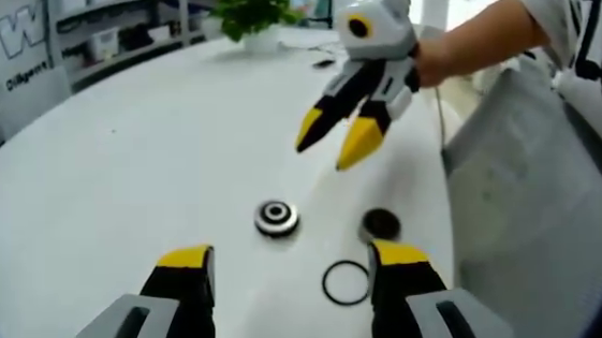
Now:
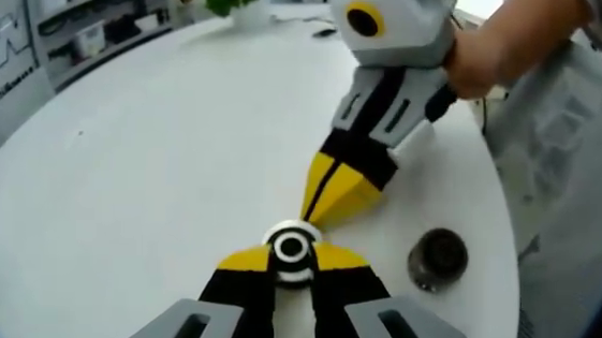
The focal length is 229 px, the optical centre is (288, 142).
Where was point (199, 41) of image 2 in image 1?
[213, 61]
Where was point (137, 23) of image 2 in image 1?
[150, 32]
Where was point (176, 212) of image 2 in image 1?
[205, 191]
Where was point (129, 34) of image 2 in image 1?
[142, 43]
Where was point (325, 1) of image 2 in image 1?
[330, 27]
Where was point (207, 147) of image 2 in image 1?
[227, 150]
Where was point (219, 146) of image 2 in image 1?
[235, 150]
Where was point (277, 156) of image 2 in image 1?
[277, 159]
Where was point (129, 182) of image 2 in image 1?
[166, 171]
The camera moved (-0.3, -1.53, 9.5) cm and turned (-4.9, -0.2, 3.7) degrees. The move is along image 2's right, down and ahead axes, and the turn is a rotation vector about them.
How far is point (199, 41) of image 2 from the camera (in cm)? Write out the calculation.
Match in image 1: (213, 61)
Lens distortion: too large to triangulate
Depth by eye ≈ 67.6 cm
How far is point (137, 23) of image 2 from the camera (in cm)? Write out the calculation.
Match in image 1: (150, 32)
Lens distortion: too large to triangulate
Depth by eye ≈ 176.3 cm
